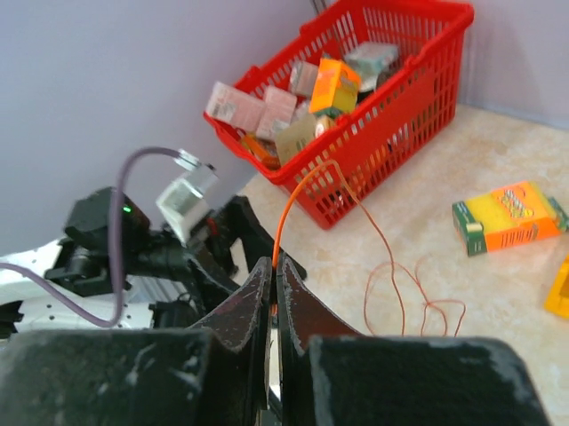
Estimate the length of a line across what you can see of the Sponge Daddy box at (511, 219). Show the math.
Real size ≈ 9.4 cm
Edge pixels: (503, 187), (517, 244)
Size in the image = √((517 - 503)² + (244 - 187)²) = 59 px
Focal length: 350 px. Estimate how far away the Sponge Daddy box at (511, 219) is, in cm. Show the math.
Depth = focal length · real size / size in the image = 350 · 9.4 / 59 = 55.8 cm
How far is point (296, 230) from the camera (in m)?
0.772
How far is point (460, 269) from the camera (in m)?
0.578
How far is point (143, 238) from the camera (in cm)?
36.7
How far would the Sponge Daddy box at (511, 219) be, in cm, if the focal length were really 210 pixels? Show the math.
Depth = focal length · real size / size in the image = 210 · 9.4 / 59 = 33.5 cm
